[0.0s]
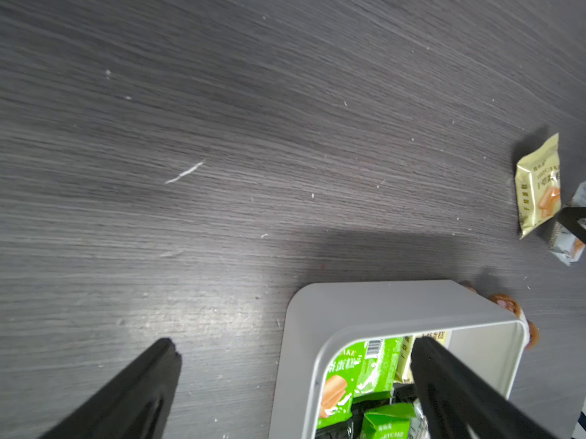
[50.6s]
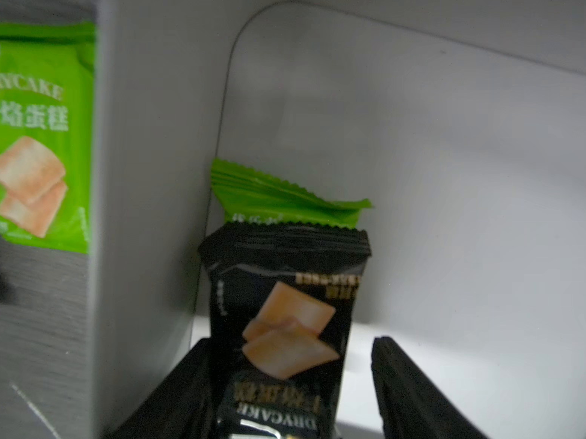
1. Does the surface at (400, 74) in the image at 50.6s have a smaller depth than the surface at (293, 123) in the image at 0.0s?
yep
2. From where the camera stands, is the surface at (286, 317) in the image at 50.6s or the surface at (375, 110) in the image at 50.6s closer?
surface at (286, 317) in the image at 50.6s
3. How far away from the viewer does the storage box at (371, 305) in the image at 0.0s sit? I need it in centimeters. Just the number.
17.1
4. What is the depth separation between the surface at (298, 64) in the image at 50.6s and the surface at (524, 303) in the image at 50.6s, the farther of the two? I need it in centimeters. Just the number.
2.2
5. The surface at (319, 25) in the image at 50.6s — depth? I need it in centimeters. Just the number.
8.0
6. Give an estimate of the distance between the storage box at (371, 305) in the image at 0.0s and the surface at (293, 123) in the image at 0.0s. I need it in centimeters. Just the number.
12.4
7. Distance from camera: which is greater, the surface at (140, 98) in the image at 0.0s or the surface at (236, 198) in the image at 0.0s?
surface at (236, 198) in the image at 0.0s
